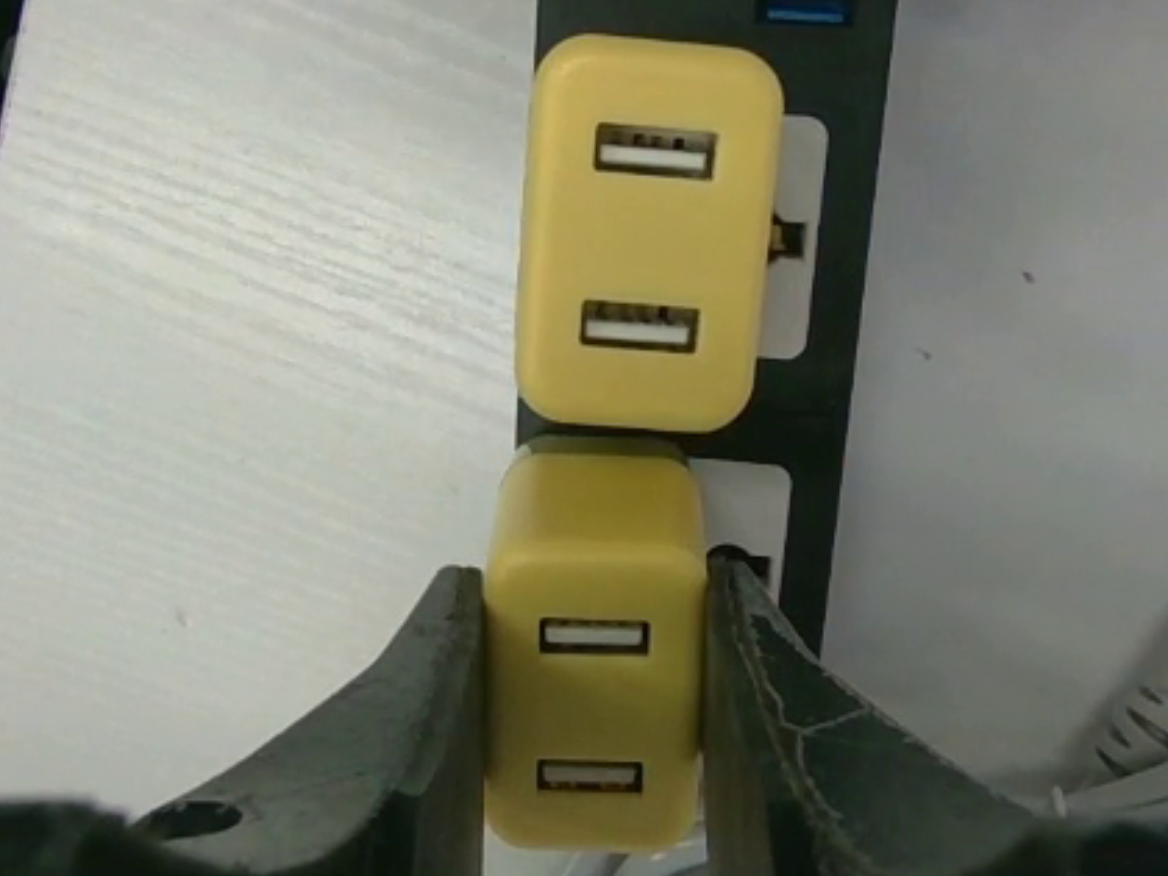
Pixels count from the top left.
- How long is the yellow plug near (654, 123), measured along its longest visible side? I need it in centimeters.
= 3.9
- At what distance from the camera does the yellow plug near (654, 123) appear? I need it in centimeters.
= 12.2
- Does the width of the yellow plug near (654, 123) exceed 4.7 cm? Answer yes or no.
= No
